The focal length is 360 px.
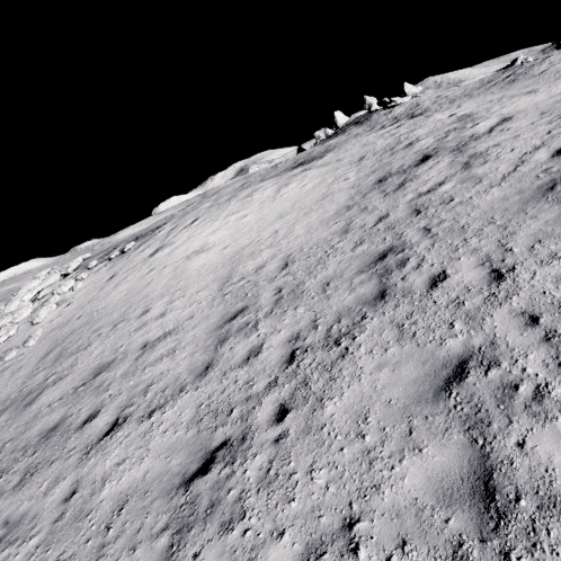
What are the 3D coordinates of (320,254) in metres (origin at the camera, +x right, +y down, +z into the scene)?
(1.19, -0.78, 10.46)

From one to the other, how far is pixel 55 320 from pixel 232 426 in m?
12.5

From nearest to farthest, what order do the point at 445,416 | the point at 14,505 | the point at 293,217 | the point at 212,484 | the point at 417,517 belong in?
the point at 417,517, the point at 445,416, the point at 212,484, the point at 14,505, the point at 293,217

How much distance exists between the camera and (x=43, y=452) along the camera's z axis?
326 inches

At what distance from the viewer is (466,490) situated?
149 inches

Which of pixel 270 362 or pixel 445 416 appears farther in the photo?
pixel 270 362

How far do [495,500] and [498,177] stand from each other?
897cm

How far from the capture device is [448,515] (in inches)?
145

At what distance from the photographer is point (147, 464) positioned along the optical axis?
6.44 m

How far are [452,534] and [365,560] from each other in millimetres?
920

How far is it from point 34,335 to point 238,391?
11891 mm

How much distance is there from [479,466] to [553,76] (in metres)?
25.8

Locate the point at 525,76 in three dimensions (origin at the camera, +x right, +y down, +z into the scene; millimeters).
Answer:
(17875, -14904, 25133)

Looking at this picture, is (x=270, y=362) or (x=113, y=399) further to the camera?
(x=113, y=399)

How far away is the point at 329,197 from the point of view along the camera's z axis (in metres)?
14.3

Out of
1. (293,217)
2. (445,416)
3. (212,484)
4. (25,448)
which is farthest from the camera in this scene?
(293,217)

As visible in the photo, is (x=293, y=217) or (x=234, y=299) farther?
(x=293, y=217)

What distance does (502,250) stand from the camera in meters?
6.93

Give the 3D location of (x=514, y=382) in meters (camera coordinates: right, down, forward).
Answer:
(3.03, 1.32, 4.53)

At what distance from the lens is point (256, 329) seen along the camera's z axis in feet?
28.1

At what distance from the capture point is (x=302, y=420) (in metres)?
5.64

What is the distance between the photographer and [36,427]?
931cm

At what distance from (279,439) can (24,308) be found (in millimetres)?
17283
